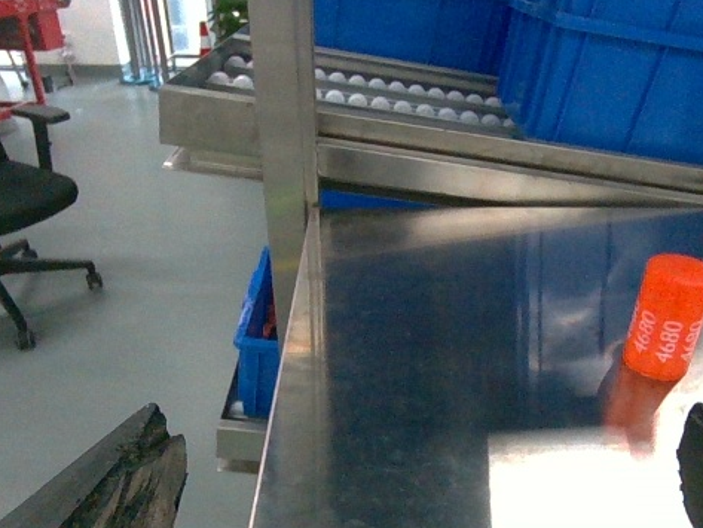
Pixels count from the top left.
### Work out how far pixel <256, 360> is from the camera's viewpoint. (Unit: centimetres)
96.1

### Depth estimate for pixel <247, 409>, please. (Unit: centimetres)
102.9

### Pixel <678, 381> is how far from the camera in centimetres?
42.0

### How much distance separates the camera from pixel <382, 130> in centimetres?
74.5

### From where this photo was taken, how far away is pixel <684, 487> in centimetres?
9.7

